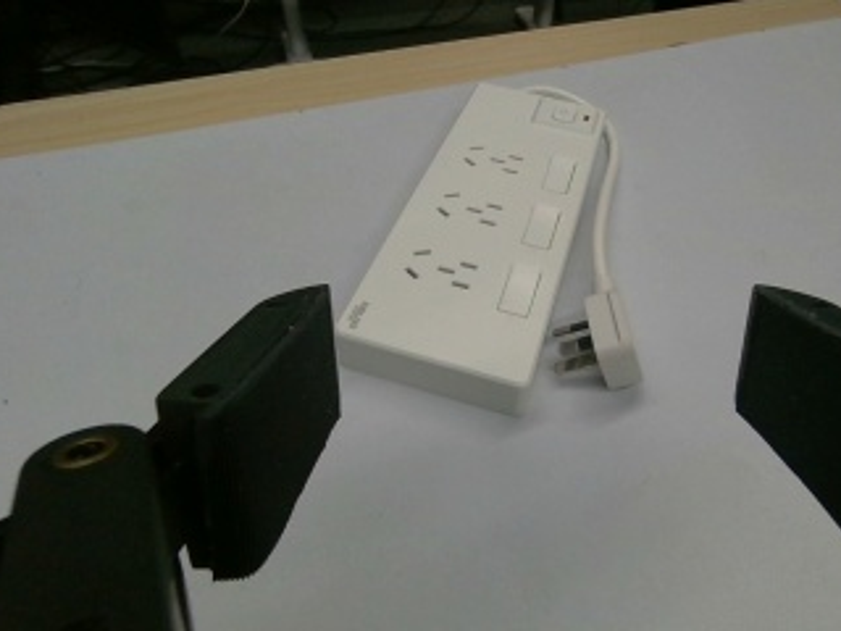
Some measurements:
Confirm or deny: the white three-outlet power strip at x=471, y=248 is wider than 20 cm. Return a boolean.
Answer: false
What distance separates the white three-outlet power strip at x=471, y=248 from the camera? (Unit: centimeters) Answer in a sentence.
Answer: It's about 27.6 cm away.
